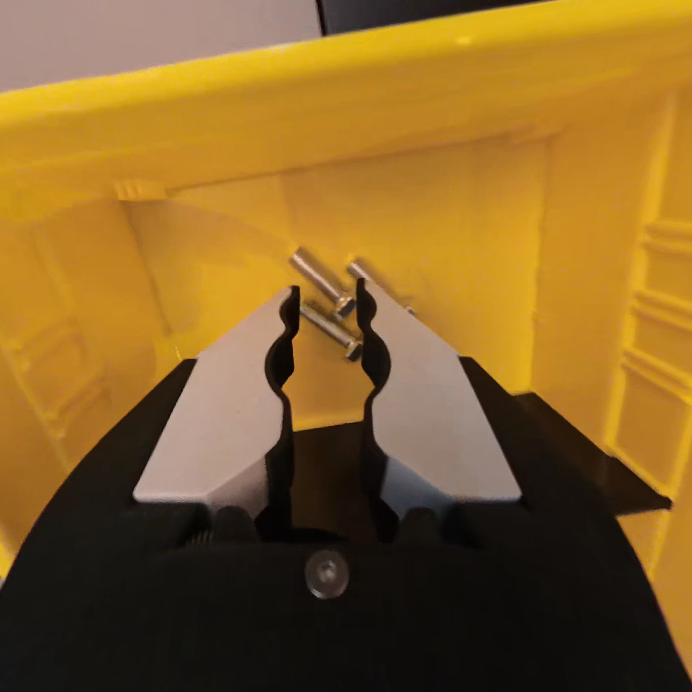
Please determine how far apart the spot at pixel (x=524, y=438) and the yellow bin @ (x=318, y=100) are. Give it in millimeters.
78mm.
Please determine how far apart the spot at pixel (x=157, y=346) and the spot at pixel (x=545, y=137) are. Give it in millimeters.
193mm.
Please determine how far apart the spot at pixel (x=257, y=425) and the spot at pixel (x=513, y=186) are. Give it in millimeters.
154mm.
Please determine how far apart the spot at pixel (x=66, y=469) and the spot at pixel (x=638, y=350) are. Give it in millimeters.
198mm.
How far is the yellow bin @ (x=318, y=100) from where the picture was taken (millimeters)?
65mm.
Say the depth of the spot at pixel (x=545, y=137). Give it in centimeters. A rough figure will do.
15cm.
